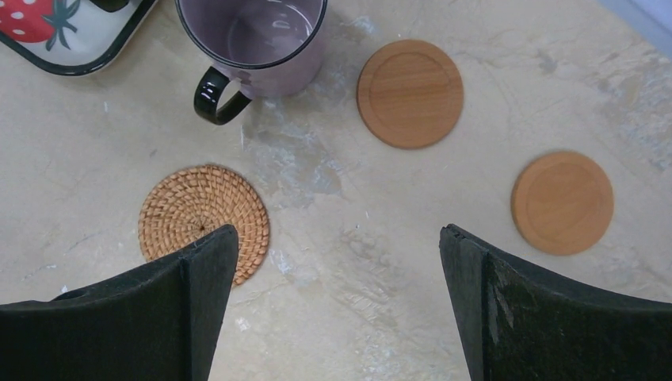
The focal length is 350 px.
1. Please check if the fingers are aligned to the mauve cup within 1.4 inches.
No
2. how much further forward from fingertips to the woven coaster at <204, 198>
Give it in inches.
~3.7 inches
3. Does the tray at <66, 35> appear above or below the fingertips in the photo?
Above
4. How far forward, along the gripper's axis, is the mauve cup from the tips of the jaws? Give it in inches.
~7.9 inches
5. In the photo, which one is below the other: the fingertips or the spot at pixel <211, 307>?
The spot at pixel <211, 307>
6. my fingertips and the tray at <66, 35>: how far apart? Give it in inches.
~11.5 inches
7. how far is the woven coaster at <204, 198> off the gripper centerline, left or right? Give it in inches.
4.4 inches to the left
